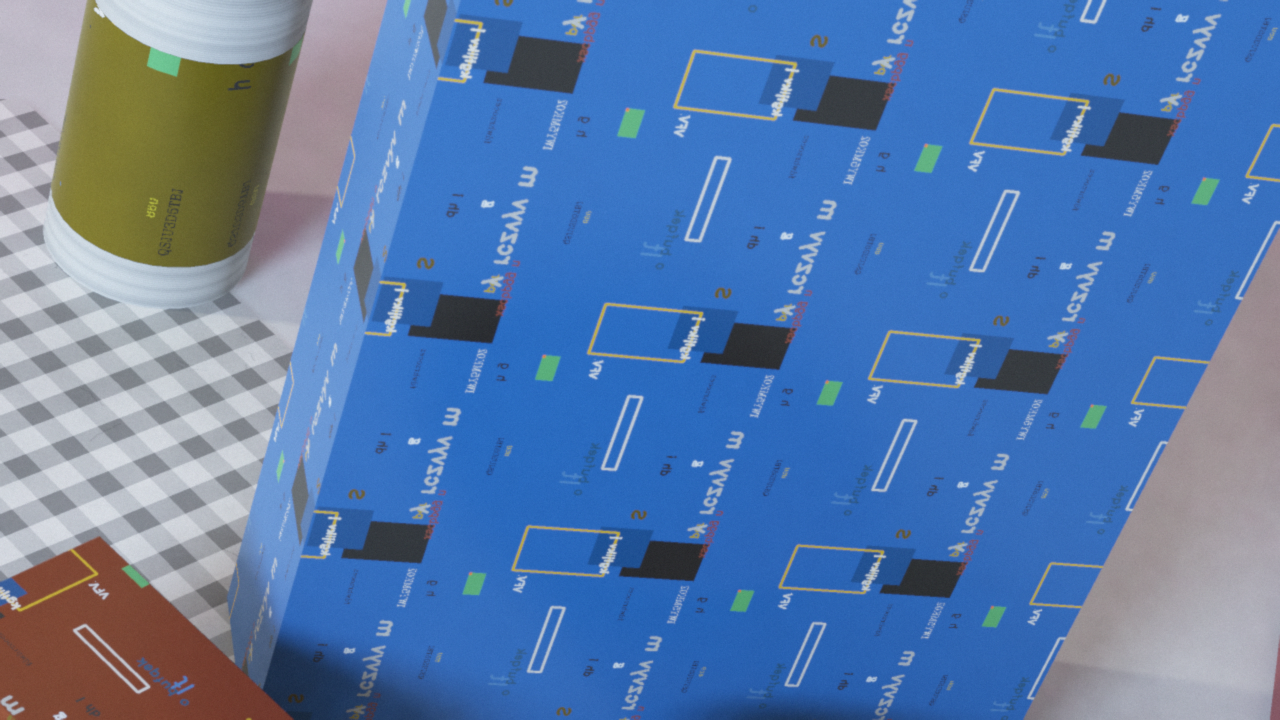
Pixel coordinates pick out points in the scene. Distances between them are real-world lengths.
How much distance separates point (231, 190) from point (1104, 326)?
26.0 centimetres

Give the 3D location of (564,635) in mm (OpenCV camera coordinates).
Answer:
(-18, 65, 689)

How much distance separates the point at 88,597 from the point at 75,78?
0.194 meters

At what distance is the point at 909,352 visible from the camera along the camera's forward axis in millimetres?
650

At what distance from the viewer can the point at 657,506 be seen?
0.667 meters

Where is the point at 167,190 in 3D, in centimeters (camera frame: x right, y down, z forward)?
(-12.8, -4.6, 78.5)

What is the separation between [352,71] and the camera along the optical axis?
0.929 meters

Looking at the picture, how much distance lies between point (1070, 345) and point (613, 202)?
0.120m

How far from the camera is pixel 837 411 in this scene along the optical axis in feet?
2.158

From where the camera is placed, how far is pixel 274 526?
685 millimetres

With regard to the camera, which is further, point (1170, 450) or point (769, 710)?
point (1170, 450)

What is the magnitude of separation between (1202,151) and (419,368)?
17.5cm

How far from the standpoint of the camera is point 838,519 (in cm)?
68.1

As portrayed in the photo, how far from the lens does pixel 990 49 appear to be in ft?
1.960

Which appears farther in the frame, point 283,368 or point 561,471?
point 283,368

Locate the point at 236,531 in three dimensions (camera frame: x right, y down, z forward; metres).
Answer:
(-0.104, 0.044, 0.752)

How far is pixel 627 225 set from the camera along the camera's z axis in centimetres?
61.0

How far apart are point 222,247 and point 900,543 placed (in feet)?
0.740

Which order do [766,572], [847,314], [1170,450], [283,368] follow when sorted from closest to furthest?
[847,314]
[766,572]
[283,368]
[1170,450]

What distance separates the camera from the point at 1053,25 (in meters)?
0.597

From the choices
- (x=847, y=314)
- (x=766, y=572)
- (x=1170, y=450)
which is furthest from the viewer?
(x=1170, y=450)

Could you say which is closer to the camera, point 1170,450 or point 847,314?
point 847,314

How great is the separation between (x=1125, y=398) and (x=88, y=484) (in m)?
0.267
